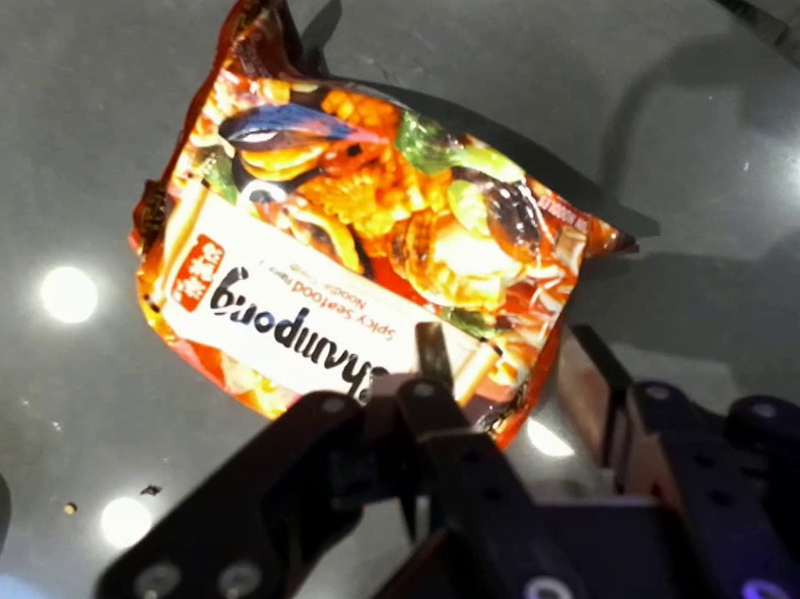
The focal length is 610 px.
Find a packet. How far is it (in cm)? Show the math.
Pixel: (338, 224)
Edges: (179, 144), (539, 391)
Size in the image = √((539 − 179)² + (391 − 144)²) = 437 px
Physical size ≈ 15.4 cm
Depth = focal length × physical size ÷ size in the image = 610 × 15.4 ÷ 437 = 21.5 cm
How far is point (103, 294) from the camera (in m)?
0.284
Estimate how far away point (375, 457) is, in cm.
11.6
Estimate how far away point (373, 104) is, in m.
0.202
